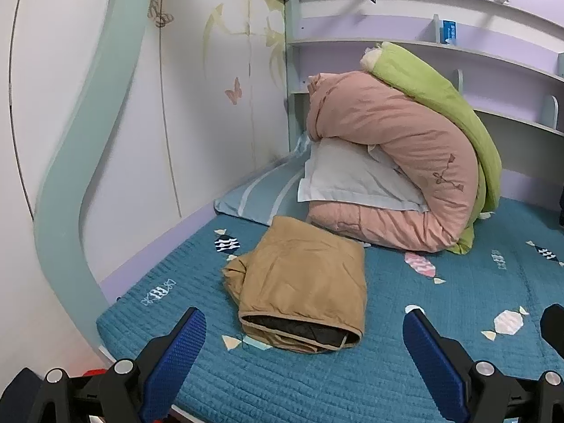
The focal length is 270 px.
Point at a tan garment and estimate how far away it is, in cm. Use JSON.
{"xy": [303, 274], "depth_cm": 50.3}
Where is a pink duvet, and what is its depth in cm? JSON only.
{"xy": [354, 107], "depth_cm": 65.7}
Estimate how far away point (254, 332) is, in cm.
47.0
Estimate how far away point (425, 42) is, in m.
0.789
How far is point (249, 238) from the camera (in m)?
0.758
